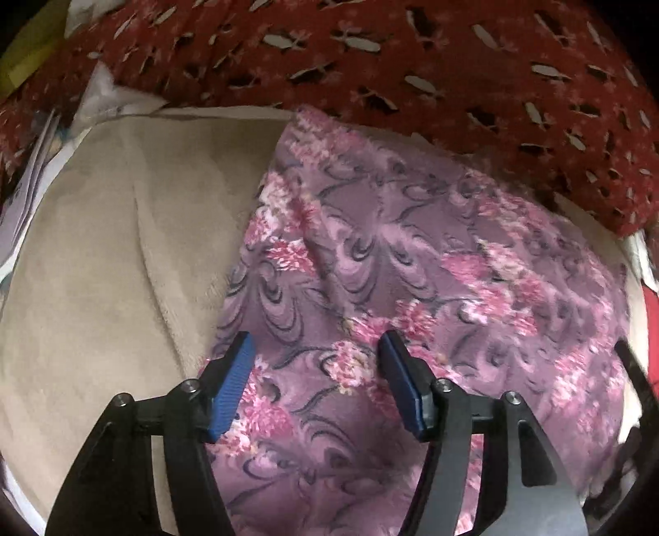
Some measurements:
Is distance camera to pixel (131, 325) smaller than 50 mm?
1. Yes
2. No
2
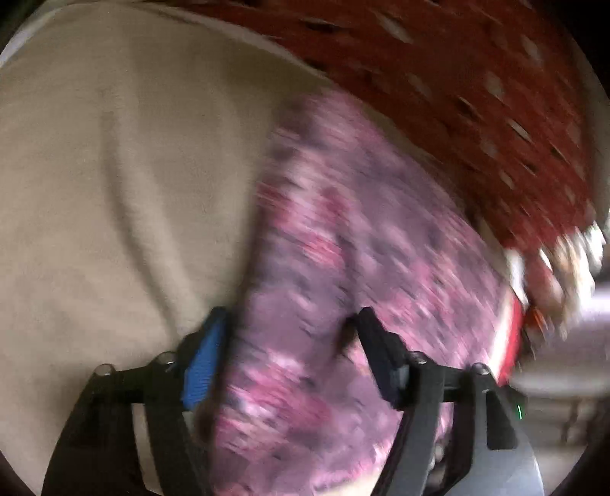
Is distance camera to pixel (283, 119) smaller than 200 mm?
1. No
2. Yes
2
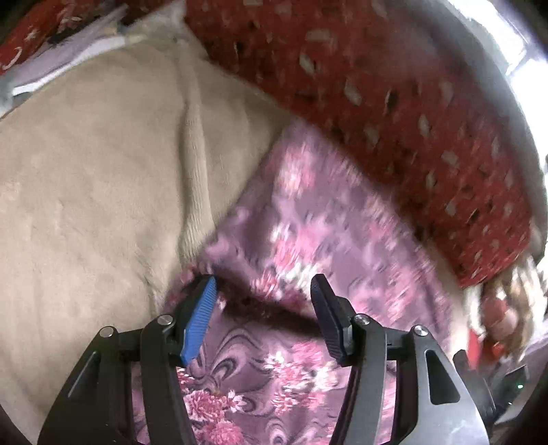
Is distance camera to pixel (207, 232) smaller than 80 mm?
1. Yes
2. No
2
